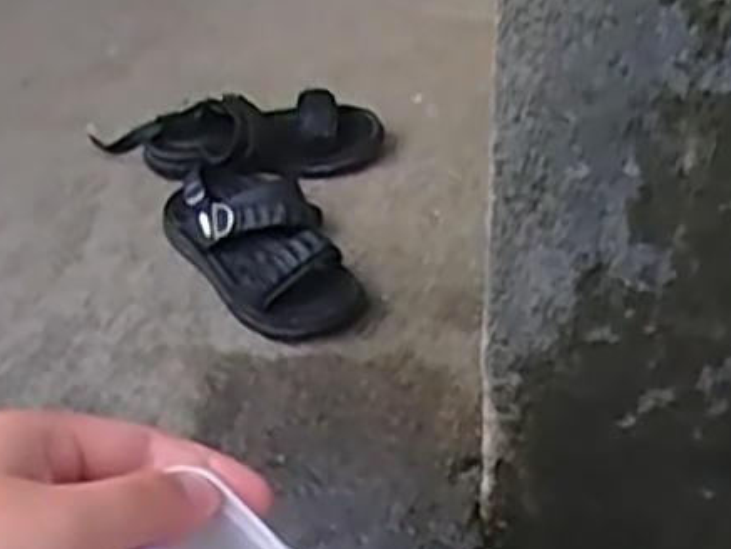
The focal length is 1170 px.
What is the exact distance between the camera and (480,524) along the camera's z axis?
832mm

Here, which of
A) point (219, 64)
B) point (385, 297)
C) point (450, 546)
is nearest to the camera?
point (450, 546)

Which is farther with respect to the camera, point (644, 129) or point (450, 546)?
point (450, 546)

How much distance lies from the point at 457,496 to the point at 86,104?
56.9 cm

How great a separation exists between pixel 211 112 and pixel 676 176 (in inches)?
21.05

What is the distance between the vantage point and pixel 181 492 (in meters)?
0.330

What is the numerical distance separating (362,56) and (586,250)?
67.0 centimetres

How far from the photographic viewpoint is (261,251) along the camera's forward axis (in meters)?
0.971

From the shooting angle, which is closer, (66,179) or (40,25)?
(66,179)

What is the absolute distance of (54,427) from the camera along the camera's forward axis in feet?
1.062

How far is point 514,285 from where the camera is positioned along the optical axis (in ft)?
2.291

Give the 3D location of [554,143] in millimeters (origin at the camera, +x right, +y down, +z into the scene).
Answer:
(101, -71, 637)

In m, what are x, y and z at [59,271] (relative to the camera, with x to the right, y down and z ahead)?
(-0.272, -0.002, 1.027)

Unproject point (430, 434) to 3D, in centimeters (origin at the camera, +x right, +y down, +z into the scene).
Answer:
(4.9, 12.0, 87.8)

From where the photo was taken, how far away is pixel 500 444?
0.776 metres

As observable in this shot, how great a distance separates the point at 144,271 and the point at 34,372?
0.435ft

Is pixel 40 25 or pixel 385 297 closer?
pixel 385 297

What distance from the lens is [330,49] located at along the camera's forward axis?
4.204 feet

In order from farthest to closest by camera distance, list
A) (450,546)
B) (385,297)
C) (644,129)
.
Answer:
(385,297) > (450,546) > (644,129)

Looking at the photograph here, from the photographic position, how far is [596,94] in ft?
2.019

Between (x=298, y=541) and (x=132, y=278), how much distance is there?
0.980 ft

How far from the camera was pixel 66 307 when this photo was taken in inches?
39.45

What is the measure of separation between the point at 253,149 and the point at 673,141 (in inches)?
19.67
